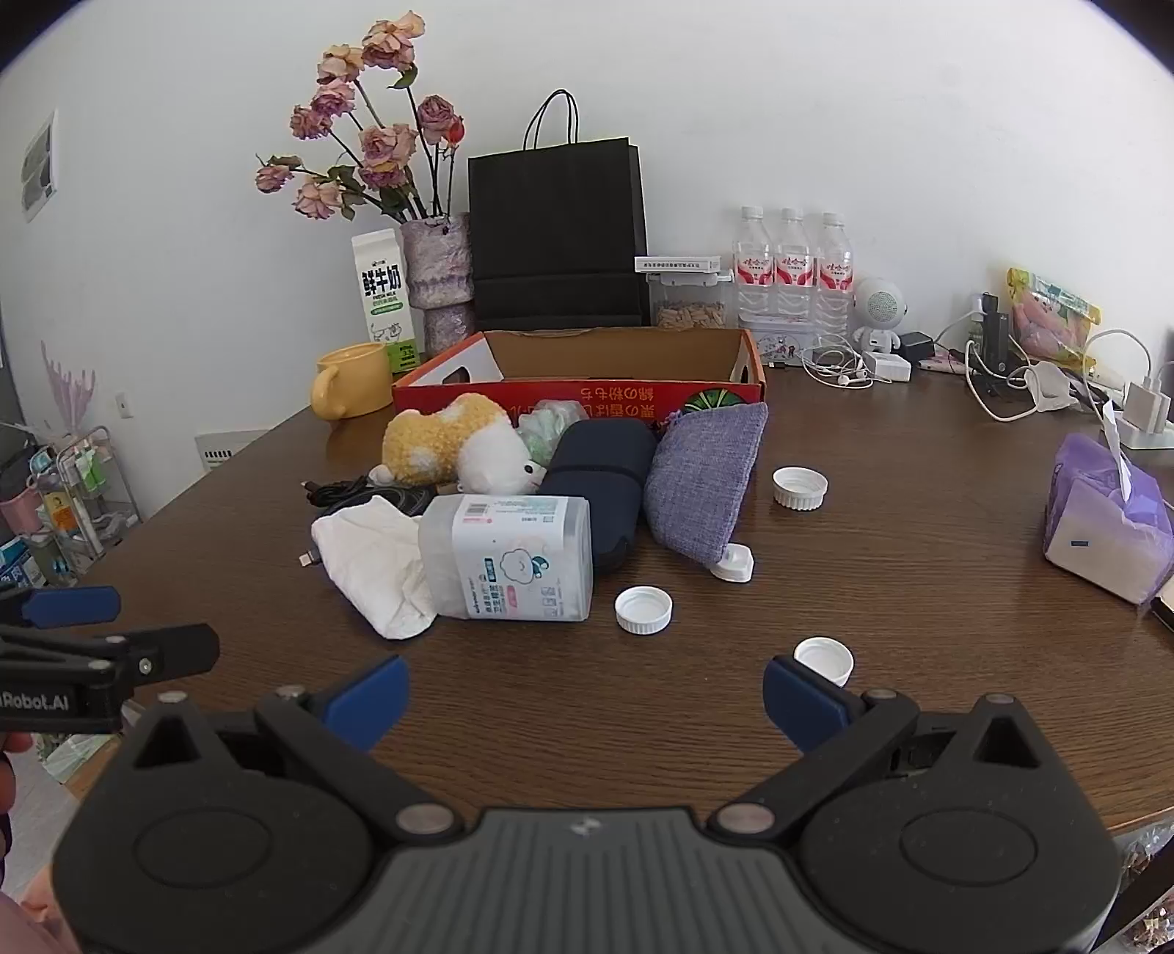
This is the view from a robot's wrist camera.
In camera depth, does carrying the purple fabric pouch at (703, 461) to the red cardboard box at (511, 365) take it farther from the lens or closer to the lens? Farther.
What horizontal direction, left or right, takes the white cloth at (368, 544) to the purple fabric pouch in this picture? Right.
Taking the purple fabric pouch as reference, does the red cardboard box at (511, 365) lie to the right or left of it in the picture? Left.
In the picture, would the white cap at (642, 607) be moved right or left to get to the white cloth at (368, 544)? Left.
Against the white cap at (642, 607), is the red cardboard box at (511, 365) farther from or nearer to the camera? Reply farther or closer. Farther.
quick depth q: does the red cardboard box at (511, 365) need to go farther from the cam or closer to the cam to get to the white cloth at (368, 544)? Closer.
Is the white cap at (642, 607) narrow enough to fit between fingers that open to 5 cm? Yes.
